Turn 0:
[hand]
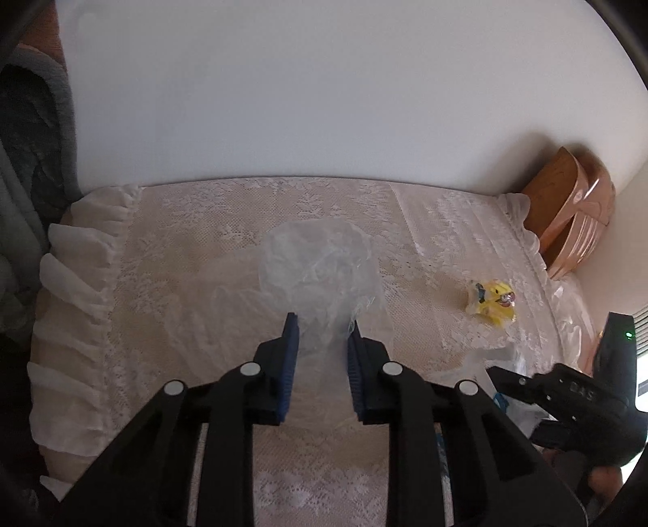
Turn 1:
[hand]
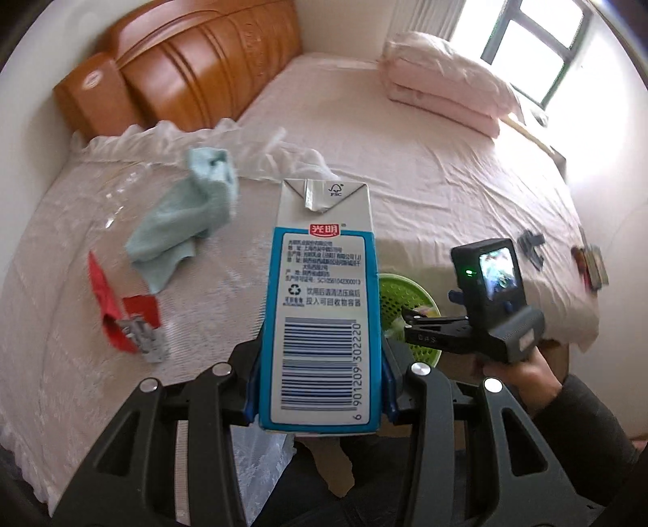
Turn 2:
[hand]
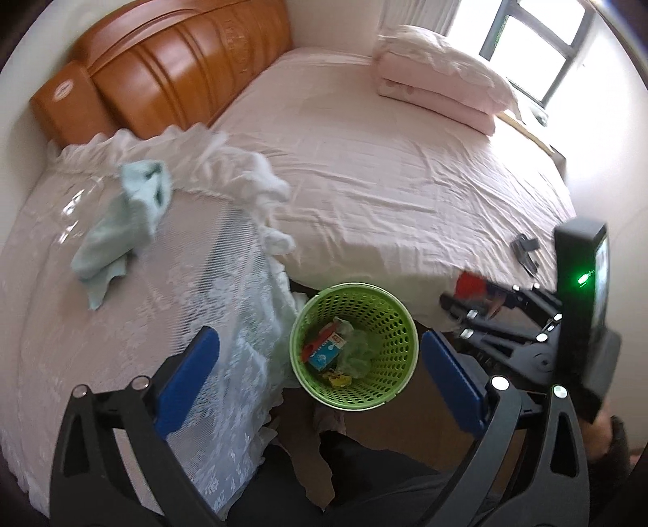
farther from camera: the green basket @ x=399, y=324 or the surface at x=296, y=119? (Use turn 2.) Comparing the surface at x=296, y=119 and the green basket @ x=399, y=324, the more distant object is the surface at x=296, y=119.
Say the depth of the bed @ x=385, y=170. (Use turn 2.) The depth of the bed @ x=385, y=170 is 72.5 centimetres.
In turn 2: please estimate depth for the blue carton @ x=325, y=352 The blue carton @ x=325, y=352 sits 63.7 centimetres from the camera.
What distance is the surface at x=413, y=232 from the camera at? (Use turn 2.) The picture puts the surface at x=413, y=232 at a depth of 63.1 centimetres.
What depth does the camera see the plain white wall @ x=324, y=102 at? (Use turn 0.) The plain white wall @ x=324, y=102 sits 21.1 centimetres from the camera.
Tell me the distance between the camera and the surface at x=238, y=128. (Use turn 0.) The surface at x=238, y=128 is at a depth of 21.5 centimetres.
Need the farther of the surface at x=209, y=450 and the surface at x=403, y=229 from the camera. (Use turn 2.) Seen from the camera, of the surface at x=209, y=450 and the surface at x=403, y=229 the further one is the surface at x=403, y=229.
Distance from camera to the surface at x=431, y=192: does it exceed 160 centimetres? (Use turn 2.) no
